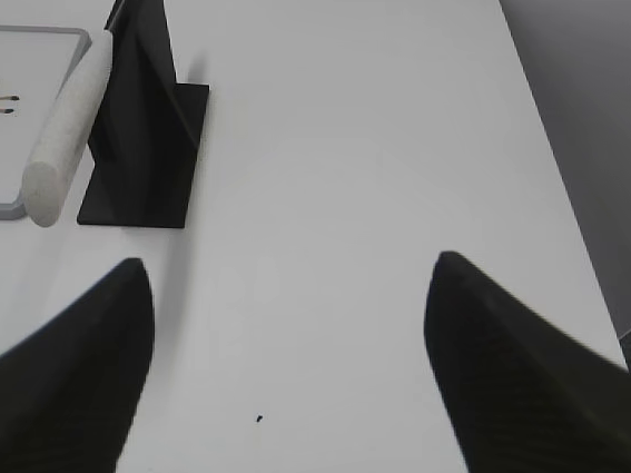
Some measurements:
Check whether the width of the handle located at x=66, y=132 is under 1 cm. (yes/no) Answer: no
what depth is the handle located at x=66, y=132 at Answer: Around 26.3 cm.
